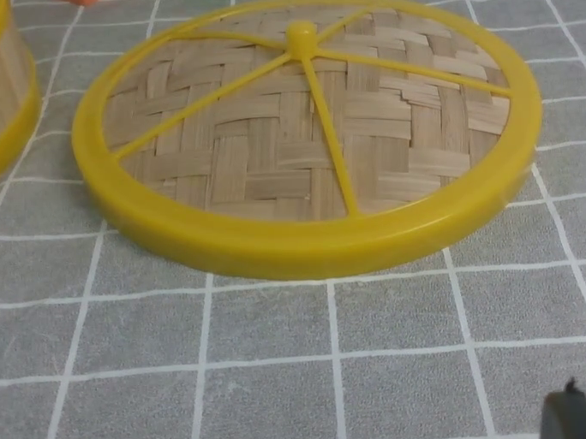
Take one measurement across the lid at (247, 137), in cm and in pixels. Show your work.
Physical size ≈ 21.3 cm
Endpoints: (72, 137), (538, 137)
Size in pixels = 538 − 72 = 466 px
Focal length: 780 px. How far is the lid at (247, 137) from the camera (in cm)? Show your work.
Distance from the camera = focal length × physical size / size in pixels = 780 × 21.3 / 466 = 35.7 cm
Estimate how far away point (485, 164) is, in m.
0.330
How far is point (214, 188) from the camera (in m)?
0.324
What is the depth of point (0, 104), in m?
0.370
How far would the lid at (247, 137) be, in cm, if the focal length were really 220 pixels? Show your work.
Distance from the camera = focal length × physical size / size in pixels = 220 × 21.3 / 466 = 10.1 cm
